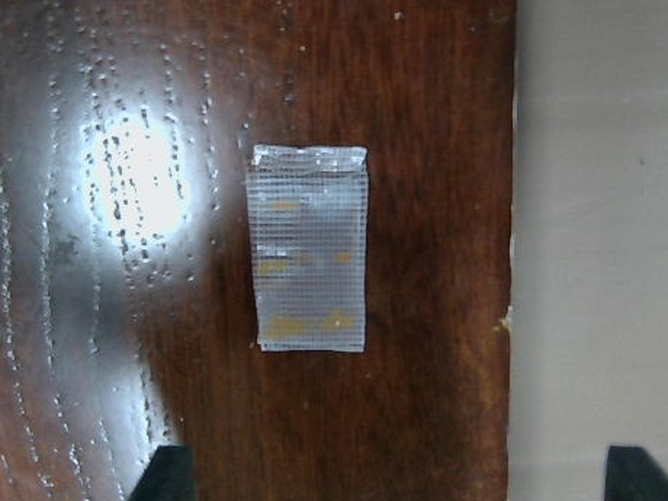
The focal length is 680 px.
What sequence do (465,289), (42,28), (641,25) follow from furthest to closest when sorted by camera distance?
(641,25)
(465,289)
(42,28)

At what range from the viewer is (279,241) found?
0.615ft

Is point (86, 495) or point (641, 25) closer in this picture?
point (86, 495)

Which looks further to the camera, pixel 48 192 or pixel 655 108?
pixel 655 108

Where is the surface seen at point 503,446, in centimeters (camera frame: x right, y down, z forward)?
(5.2, 6.0, 20.8)

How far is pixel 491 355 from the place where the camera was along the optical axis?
199 mm

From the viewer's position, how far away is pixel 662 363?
1.417 feet

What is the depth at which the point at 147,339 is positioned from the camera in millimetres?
196

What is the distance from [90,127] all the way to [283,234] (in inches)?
2.28

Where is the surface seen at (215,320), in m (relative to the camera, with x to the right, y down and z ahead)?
(-0.034, 0.020, 0.195)

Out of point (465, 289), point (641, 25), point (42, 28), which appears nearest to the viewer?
point (42, 28)

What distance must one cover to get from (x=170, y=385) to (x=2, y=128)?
85 millimetres

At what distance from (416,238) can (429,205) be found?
0.033 ft

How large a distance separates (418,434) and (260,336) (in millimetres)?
58

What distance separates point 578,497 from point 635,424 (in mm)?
65

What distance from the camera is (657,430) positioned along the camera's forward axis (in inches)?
17.65

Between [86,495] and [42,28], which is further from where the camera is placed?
[86,495]

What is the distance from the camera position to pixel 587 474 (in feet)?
1.500

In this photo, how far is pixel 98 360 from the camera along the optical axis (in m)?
0.197

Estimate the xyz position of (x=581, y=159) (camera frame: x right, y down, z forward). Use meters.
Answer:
(0.141, -0.052, 0.387)

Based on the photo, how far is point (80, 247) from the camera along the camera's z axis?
187mm

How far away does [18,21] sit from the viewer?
0.558 ft
